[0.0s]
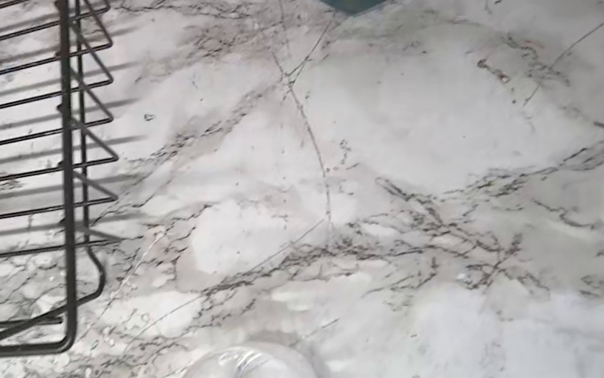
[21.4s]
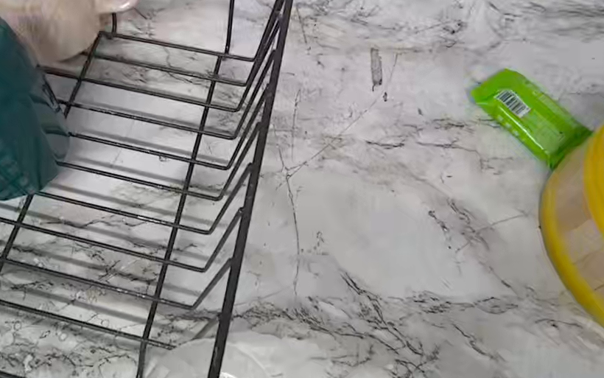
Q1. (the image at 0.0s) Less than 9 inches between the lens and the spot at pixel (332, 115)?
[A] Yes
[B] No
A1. B

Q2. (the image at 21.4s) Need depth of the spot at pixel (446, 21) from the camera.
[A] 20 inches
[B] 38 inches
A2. A

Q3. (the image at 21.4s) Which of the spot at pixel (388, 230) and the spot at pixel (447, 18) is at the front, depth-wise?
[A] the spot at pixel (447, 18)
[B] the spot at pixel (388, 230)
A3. B

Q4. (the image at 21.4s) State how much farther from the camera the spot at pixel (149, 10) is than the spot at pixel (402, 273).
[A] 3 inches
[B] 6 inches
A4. A

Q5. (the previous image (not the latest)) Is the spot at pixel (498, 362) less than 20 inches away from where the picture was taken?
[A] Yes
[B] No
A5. A

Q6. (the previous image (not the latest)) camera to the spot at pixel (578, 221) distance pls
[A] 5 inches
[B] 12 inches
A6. B

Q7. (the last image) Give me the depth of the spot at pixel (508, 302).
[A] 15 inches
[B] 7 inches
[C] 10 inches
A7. A

